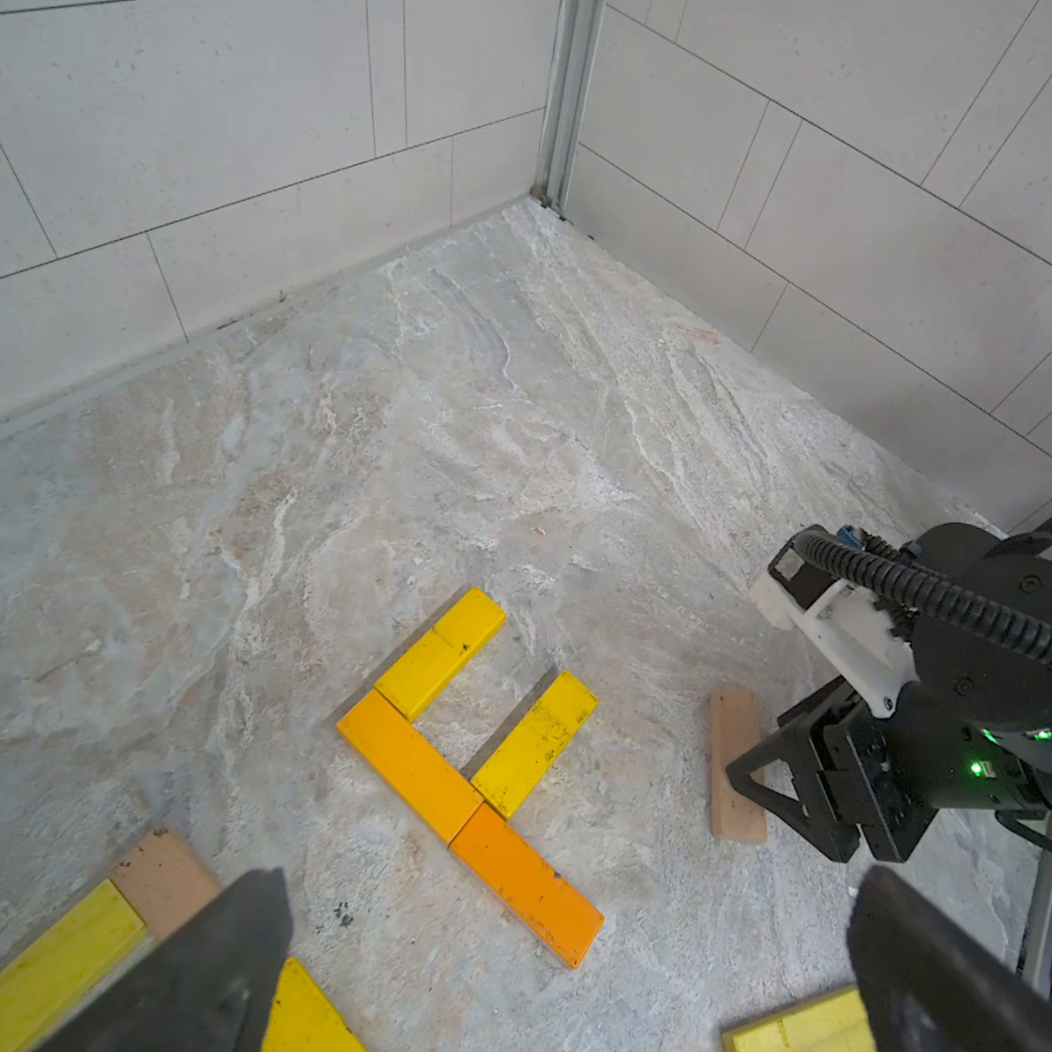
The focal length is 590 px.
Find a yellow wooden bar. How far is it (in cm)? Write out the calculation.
Position in the image: (473, 622)
Opposite edges: (393, 704), (491, 600)
Size in pixels = sqrt((491 - 393)^2 + (704 - 600)^2) = 143 px
Physical size: about 8.5 cm
Distance from the camera = focal length * physical size / size in pixels = 590 * 8.5 / 143 = 35.1 cm
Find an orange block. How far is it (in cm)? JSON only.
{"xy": [490, 846], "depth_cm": 31.7}
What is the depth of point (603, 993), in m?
0.306
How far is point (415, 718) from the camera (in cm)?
35.2
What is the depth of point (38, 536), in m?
0.364
